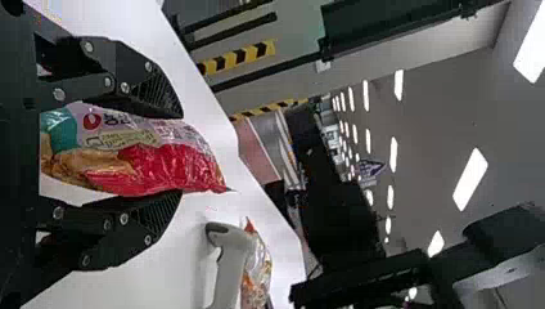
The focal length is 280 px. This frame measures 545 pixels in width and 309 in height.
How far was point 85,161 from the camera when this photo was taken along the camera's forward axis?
0.194 metres

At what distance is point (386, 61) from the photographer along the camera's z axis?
2.580 m

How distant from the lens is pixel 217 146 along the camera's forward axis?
669mm

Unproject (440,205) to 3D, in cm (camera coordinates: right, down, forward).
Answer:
(297.0, 92.5, 490.8)

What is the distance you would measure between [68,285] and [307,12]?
8.461ft

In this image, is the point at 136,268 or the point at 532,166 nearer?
the point at 136,268

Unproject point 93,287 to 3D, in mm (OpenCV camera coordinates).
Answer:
(-179, 134, 275)

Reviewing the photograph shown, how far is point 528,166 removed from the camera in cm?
254.9

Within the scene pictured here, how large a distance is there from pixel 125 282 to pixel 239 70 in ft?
7.725

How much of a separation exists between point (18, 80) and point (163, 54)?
447 mm

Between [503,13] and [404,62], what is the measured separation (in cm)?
82.4

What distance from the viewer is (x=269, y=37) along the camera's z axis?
240.6 cm

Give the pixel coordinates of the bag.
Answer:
(140, 155)

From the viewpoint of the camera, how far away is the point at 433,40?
2.454 meters

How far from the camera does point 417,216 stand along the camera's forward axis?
634.5cm

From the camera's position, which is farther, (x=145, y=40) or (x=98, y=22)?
(x=145, y=40)

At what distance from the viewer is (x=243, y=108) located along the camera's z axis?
9.157ft

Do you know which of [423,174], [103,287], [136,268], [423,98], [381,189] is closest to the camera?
[103,287]
